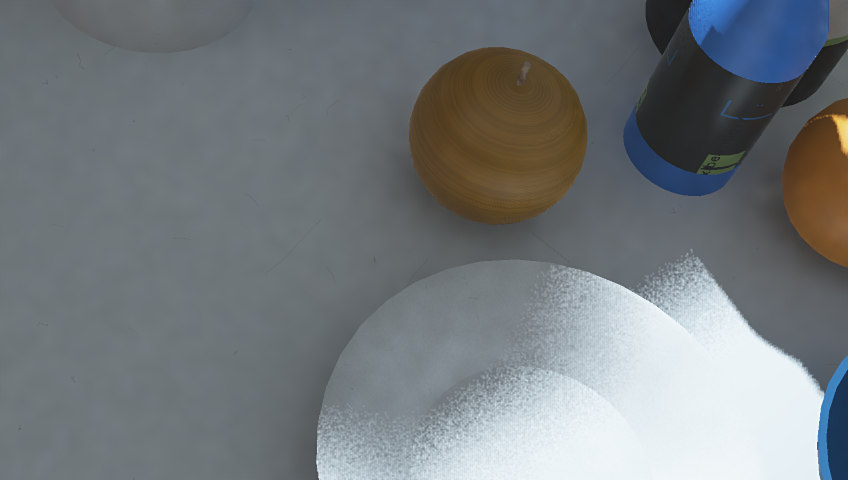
(1) Work out how far the spot at pixel (496, 187) is from the camera's viewpoint.
Solution: 42.6 centimetres
(2) Given 20 centimetres, is the spot at pixel (355, 335) nearer the camera than that?
Solution: no
(3) Calculate the distance from the spot at pixel (498, 441) to the spot at pixel (438, 141).
Solution: 10.5 centimetres
(4) The spot at pixel (119, 162) from the spot at pixel (471, 74), distance?
Solution: 13.3 centimetres
(5) What's the distance to the spot at pixel (471, 74) from the camera position?
Solution: 42.9 centimetres
